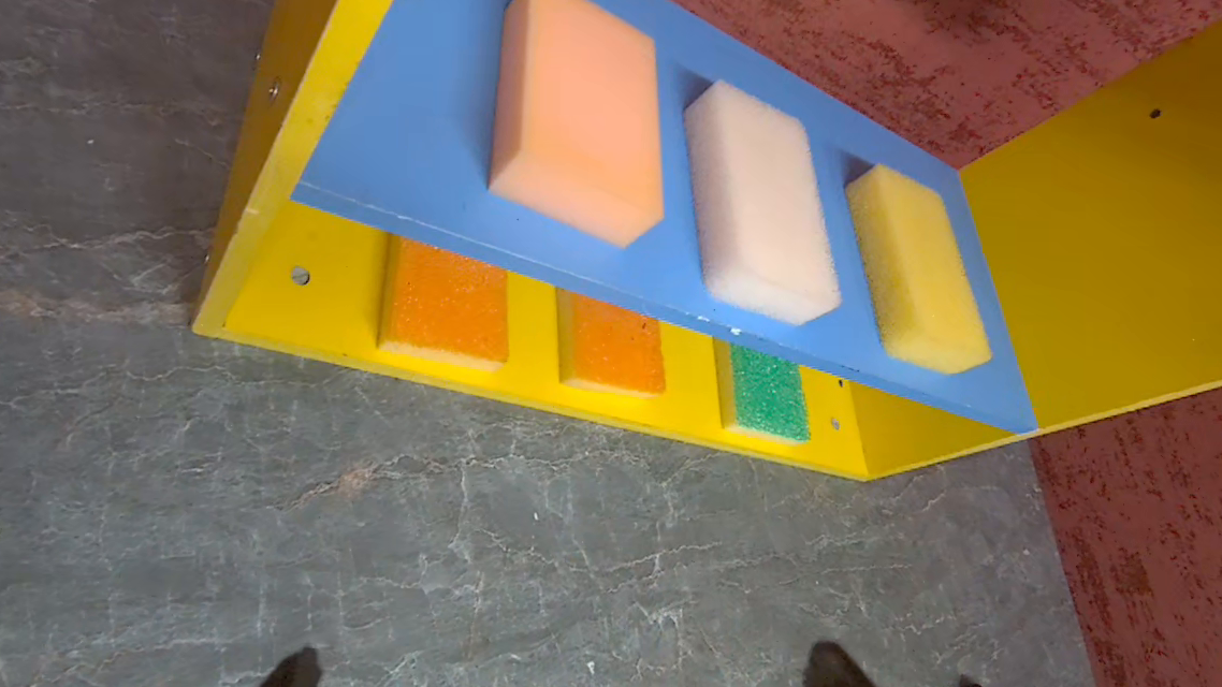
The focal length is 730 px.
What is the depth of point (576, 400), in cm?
45.0
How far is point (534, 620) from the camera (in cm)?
39.1
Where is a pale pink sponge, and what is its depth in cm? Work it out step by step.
Position in the image: (767, 263)
Edge pixels: (731, 86), (779, 320)
Apparent size = √((779 - 731)² + (320 - 86)²) = 239 px
Actual size ≈ 11.8 cm
Depth = focal length × actual size / apparent size = 730 × 11.8 / 239 = 36.0 cm
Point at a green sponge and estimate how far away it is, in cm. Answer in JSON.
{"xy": [759, 383], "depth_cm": 51.8}
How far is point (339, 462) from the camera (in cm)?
36.7
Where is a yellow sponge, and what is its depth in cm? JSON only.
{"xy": [931, 330], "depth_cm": 40.5}
